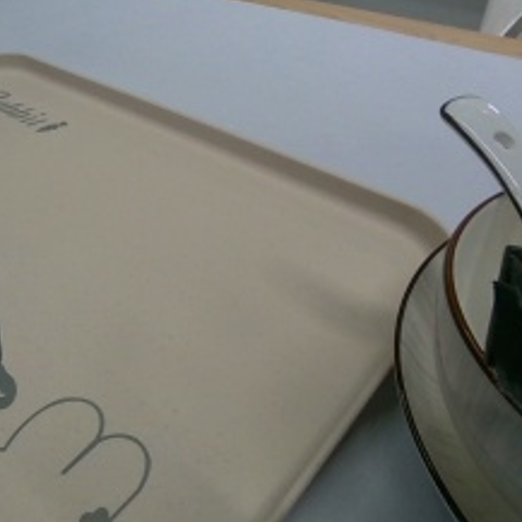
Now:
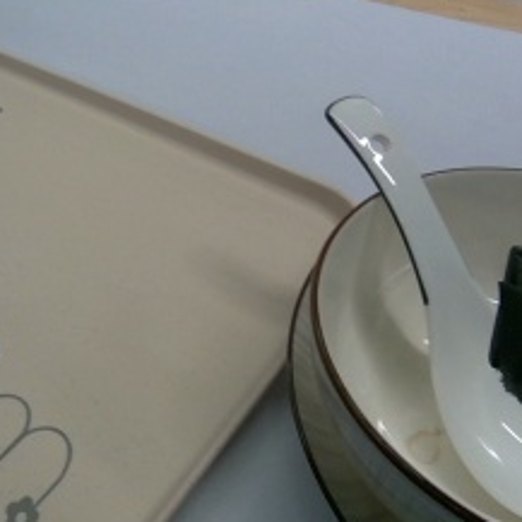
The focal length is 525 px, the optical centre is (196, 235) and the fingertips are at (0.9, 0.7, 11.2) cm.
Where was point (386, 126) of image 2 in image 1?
[505, 125]
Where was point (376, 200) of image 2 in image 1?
[501, 199]
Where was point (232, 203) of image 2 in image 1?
[308, 220]
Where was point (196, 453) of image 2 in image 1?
[289, 471]
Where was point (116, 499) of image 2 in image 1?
[202, 516]
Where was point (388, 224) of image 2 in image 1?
[515, 223]
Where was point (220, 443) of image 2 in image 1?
[318, 461]
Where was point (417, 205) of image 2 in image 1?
out of view
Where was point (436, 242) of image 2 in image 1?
out of view
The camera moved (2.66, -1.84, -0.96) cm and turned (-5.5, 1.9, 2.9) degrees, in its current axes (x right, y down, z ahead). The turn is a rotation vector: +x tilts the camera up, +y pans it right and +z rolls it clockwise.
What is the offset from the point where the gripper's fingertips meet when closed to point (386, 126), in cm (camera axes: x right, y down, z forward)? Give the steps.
Match in image 1: (505, 125)
Lens distortion: small
With the camera's turn undone = (505, 125) rotated by (5.5, -1.9, -2.9) degrees = (483, 58)
Disparity in x = 483 - 386 = 97 px
Pixels from centre = 483 - 196 = 287 px
Depth = (focal length × move right - pixels from centre × move ahead) / disparity = (525 × 2.66 - 287 × (-0.96)) / 97 = (1396.5 - (-275.52)) / 97 = 1672.02 / 97 = 17.2 cm
Right of the camera = (x - centre x) × depth / focal length = (386 - 196) × 17.2 / 525 = 6.2 cm
Down from the camera = (y - centre y) × depth / focal length = (126 - 235) × 17.2 / 525 = -3.6 cm
From the fingertips = (right, down, depth) - fingertips = (6.2, -3.6, 17.2) - (0.9, 0.7, 11.2) = (5.3, -4.3, 6.0) cm
Would the fingertips close on that exact spot? no
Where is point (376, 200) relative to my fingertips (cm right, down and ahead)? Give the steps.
Match in image 1: (501, 199)
Lens distortion: small
With the camera's turn undone = (501, 199) rotated by (5.5, -1.9, -2.9) degrees = (478, 134)
Disparity in x = 478 - 376 = 102 px
Pixels from centre = 478 - 196 = 282 px
Depth = (focal length × move right - pixels from centre × move ahead) / disparity = (525 × 2.66 - 282 × (-0.96)) / 102 = (1396.5 - (-270.72)) / 102 = 1667.22 / 102 = 16.3 cm
Right of the camera = (x - centre x) × depth / focal length = (376 - 196) × 16.3 / 525 = 5.6 cm
Down from the camera = (y - centre y) × depth / focal length = (200 - 235) × 16.3 / 525 = -1.1 cm
From the fingertips = (right, down, depth) - fingertips = (5.6, -1.1, 16.3) - (0.9, 0.7, 11.2) = (4.7, -1.8, 5.1) cm
Would the fingertips close on that exact spot? no
